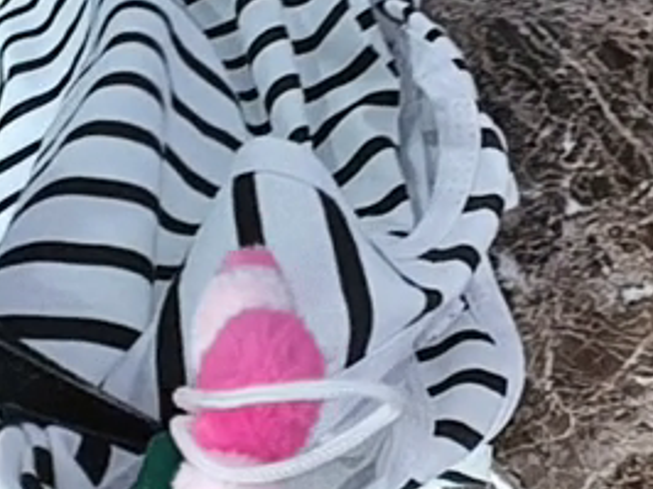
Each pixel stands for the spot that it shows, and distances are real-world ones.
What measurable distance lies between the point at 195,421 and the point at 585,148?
222 millimetres

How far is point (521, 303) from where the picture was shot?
28.7 cm

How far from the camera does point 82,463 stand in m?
0.13

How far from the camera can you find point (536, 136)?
280mm

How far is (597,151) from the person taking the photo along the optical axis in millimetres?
275

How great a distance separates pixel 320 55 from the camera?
0.28 m

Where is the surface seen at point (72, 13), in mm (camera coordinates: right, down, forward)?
(-98, -89, 307)

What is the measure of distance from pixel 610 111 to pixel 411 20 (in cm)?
7.6

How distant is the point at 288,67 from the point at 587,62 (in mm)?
102

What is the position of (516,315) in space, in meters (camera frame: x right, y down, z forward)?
(0.066, 0.025, 0.288)

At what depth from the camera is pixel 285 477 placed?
0.08 meters

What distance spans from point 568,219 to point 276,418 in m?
0.22

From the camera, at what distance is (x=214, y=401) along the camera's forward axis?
0.09m

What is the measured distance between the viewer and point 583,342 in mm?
283

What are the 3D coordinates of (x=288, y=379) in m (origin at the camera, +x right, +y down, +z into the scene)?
(-0.004, 0.014, 0.085)

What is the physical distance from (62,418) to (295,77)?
0.576 feet

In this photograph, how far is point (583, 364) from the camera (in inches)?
11.16
